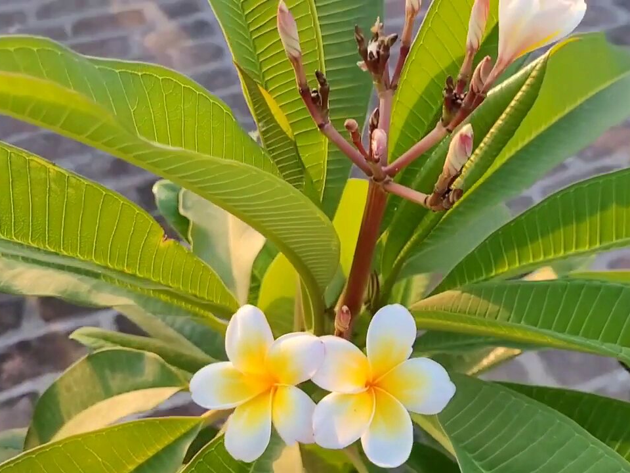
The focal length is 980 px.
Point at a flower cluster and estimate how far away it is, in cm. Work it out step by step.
Position in the image: (334, 370)
Edge pixels: (190, 385), (455, 391)
Size in pixels = √((455 - 190)² + (391 - 385)²) = 265 px
True size ≈ 12.1 cm
Distance from the camera = focal length × true size / size in pixels = 980 × 12.1 / 265 = 44.7 cm
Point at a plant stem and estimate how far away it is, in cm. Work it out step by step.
Position in the image: (364, 255)
Edge pixels: (344, 337), (379, 184)
Size in pixels = √((379 - 344)² + (337 - 184)²) = 157 px
True size ≈ 8.4 cm
Distance from the camera = focal length × true size / size in pixels = 980 × 8.4 / 157 = 52.4 cm
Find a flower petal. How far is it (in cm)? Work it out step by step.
Position in the image: (388, 433)
Edge pixels: (388, 394), (388, 467)
Size in pixels = 467 - 394 = 73 px
True size ≈ 3.3 cm
Distance from the camera = focal length × true size / size in pixels = 980 × 3.3 / 73 = 44.3 cm
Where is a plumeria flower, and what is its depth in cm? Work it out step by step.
Position in the image: (378, 389)
Edge pixels: (342, 448), (409, 313)
Size in pixels = √((409 - 342)² + (448 - 313)²) = 151 px
True size ≈ 6.8 cm
Distance from the camera = focal length × true size / size in pixels = 980 × 6.8 / 151 = 44.1 cm
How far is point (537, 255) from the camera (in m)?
0.574
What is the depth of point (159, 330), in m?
0.678
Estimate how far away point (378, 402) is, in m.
0.452
